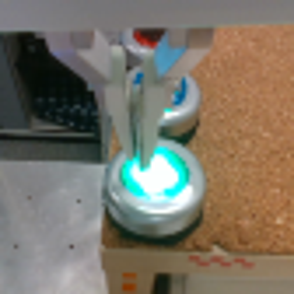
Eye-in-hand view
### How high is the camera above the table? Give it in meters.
0.234

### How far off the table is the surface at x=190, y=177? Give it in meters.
0.036

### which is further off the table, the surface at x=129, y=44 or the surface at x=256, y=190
surface at x=129, y=44

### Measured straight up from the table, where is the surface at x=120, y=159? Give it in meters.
0.036

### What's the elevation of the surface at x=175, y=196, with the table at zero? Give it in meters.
0.036

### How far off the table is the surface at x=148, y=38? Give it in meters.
0.039

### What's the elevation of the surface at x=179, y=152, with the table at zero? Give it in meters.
0.037

